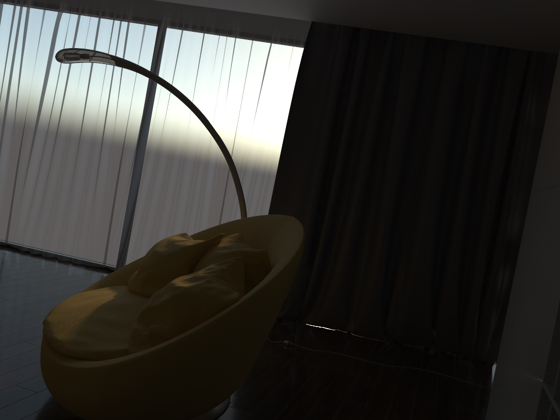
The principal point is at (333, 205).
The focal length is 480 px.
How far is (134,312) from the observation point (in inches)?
89.3

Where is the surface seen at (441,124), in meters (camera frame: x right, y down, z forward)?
(0.86, -0.64, 3.82)

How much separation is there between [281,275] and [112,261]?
10.8 feet

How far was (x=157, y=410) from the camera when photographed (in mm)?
1834

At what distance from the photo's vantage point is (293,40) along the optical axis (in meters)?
4.45

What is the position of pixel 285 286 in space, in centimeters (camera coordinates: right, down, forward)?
(-21, 35, 208)

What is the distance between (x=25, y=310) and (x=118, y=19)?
2.89 meters

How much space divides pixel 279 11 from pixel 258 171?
1419 millimetres

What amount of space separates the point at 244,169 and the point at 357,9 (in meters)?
1.76

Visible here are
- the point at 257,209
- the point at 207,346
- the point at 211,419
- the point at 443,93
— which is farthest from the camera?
the point at 257,209

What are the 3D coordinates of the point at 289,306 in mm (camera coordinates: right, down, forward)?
(-370, 851, 4043)

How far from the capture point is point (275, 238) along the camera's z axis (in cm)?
264

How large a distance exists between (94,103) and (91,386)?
371 centimetres

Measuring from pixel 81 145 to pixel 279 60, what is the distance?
2.11 metres

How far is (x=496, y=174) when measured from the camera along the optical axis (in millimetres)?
3748

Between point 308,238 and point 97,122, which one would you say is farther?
point 97,122

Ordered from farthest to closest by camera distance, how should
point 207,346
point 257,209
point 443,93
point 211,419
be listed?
point 257,209, point 443,93, point 211,419, point 207,346

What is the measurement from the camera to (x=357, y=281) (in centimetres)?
411

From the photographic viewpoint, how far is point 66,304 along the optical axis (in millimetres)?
2401

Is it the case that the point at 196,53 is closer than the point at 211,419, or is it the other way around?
the point at 211,419

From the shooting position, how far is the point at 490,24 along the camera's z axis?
3282 mm

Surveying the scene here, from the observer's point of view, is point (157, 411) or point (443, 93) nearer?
point (157, 411)

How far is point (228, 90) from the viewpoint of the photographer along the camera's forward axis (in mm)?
4485
